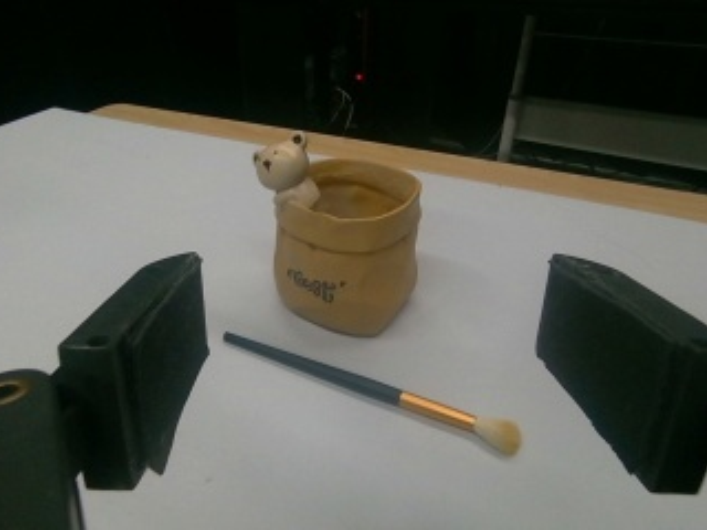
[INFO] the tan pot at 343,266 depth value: 24 cm
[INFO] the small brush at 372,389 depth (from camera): 23 cm
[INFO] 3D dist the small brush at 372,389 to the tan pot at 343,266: 6 cm
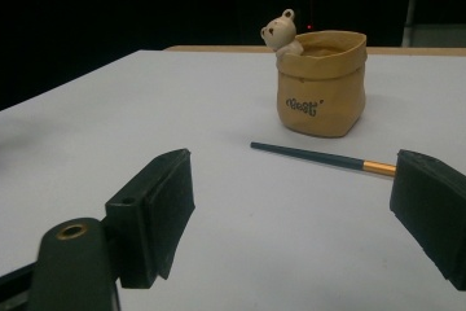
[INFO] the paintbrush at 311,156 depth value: 24 cm
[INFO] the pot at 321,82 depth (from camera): 23 cm
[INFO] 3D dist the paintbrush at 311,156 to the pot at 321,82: 6 cm
